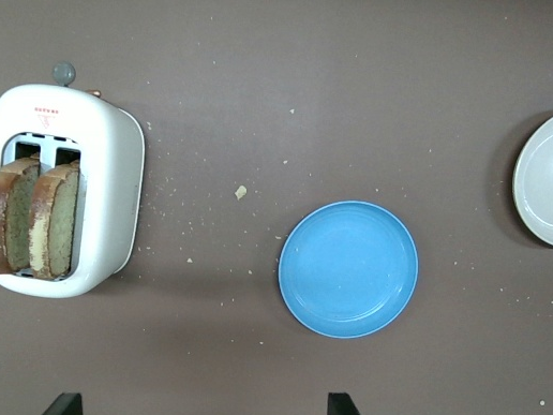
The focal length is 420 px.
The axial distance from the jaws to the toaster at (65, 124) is 264 mm.
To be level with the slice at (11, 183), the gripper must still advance 211 mm.
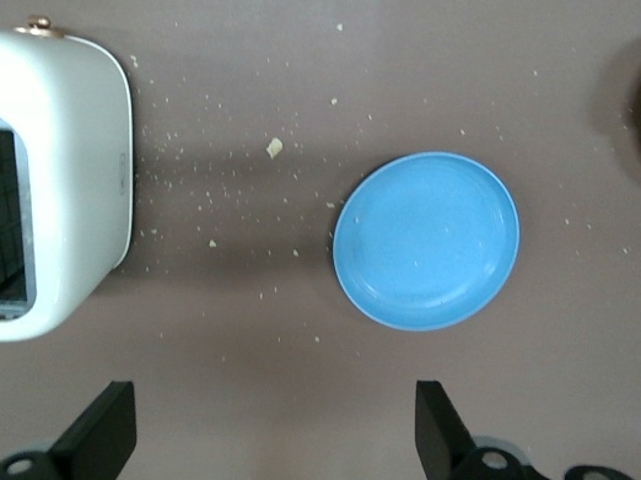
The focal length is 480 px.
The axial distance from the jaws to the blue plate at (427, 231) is 352 mm.
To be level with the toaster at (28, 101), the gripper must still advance 150 mm.
